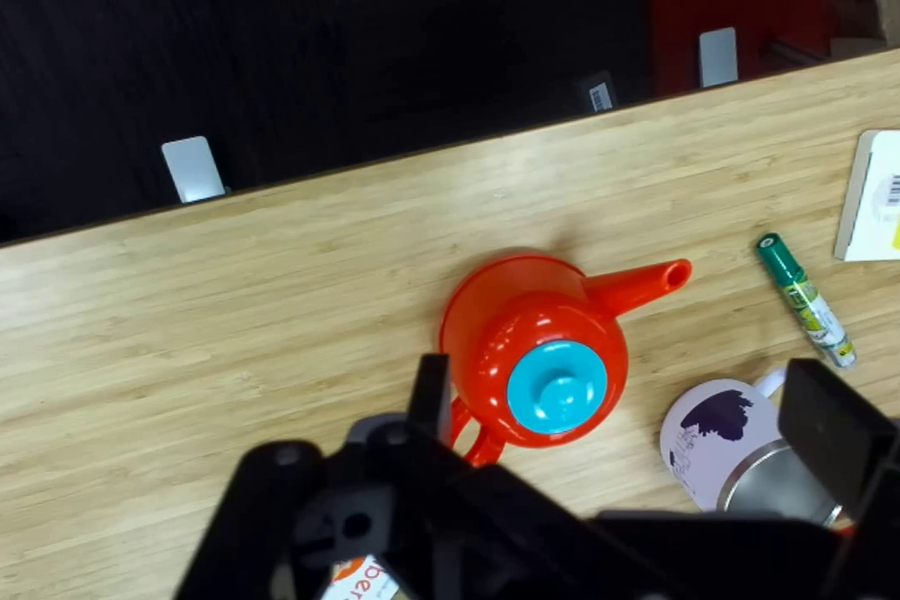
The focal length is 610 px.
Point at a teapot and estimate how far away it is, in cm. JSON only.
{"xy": [529, 331], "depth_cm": 33.3}
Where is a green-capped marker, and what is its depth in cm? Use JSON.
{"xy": [819, 321], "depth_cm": 45.0}
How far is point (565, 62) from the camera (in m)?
1.367
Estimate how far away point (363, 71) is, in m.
1.278
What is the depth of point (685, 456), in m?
0.438
